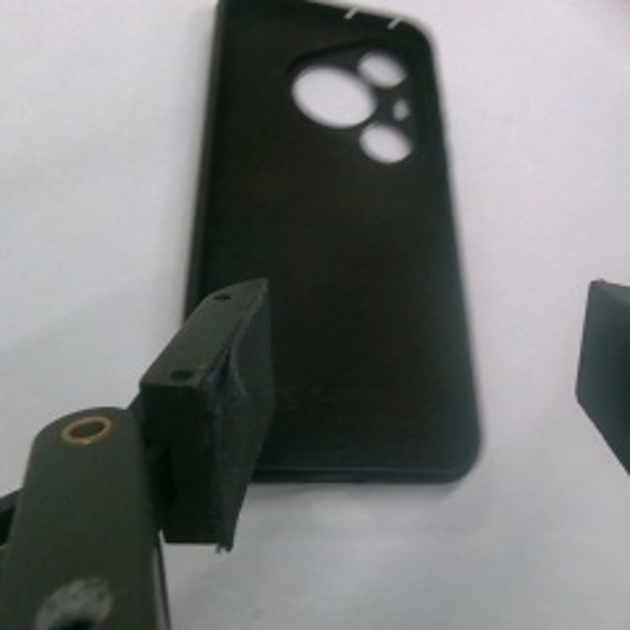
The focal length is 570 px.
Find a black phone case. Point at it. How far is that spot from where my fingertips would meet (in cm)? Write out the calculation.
Where the fingertips would meet: at (421, 347), depth ≈ 11.2 cm
Black phone case: at (321, 219), depth ≈ 17.4 cm
Forward = object depth − fingertip depth = 17.4 − 11.2 = 6.2 cm
Right of the fingertips ≈ -2.5 cm
Down from the fingertips ≈ -3.6 cm
Total distance = √(forward² + right² + down²) = √(6.2² + (-2.5)² + (-3.6)²) = 7.6 cm
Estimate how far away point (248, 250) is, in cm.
16.2
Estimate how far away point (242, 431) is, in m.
0.084
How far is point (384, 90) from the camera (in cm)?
20.7
